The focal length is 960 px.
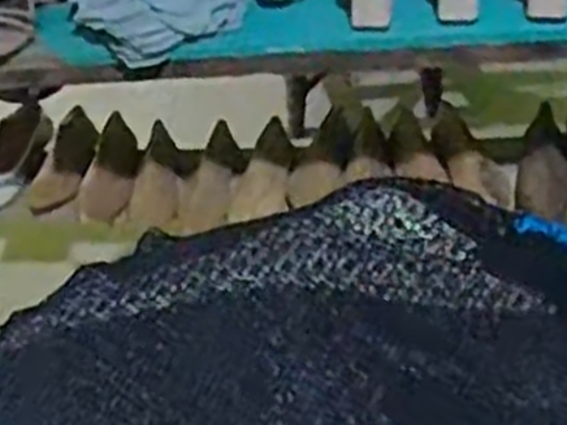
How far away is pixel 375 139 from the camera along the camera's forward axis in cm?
160.9

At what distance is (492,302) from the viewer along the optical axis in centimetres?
83.8

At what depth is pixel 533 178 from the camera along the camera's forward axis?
1.489 meters

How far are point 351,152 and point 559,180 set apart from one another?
332 millimetres

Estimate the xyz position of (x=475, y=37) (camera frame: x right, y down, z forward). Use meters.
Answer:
(0.224, -0.205, 1.136)

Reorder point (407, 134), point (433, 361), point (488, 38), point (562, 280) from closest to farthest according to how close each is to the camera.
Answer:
1. point (433, 361)
2. point (562, 280)
3. point (488, 38)
4. point (407, 134)

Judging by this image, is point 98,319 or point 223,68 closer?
point 98,319

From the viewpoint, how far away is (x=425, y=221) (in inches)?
35.38

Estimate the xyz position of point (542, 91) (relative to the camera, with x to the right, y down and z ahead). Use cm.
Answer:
(54.4, -25.3, 204.1)

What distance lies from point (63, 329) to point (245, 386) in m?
0.188

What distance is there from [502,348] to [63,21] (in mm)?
718

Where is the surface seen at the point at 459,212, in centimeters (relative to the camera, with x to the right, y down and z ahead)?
(17.0, 0.0, 93.3)

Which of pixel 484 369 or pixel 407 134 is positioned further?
pixel 407 134

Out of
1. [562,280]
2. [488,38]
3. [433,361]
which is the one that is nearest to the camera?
[433,361]

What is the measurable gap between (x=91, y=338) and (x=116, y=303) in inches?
1.46

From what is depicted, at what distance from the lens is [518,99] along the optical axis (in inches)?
81.12

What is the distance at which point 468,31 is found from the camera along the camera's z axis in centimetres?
113.4

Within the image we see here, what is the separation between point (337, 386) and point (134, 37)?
0.565 metres

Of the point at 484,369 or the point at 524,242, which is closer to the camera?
the point at 484,369

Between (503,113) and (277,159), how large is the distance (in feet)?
2.323

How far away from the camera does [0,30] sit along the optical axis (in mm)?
1216

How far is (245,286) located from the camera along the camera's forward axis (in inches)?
31.37

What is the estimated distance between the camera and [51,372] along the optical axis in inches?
31.57
